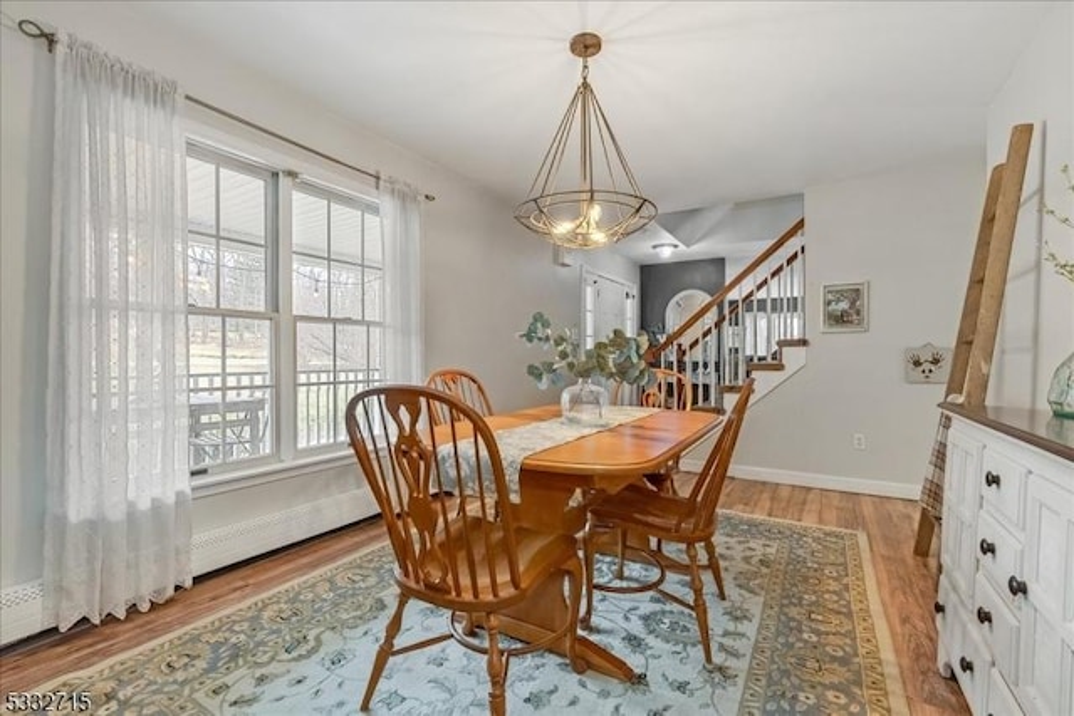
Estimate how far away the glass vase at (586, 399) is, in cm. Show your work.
Edges: (559, 402), (607, 402)
Physical span: about 22.1 cm
Span in pixels = 607 - 559 = 48 px
Focal length: about 500 px
Distance = focal length * physical span / span in pixels = 500 * 22.1 / 48 = 230.2 cm
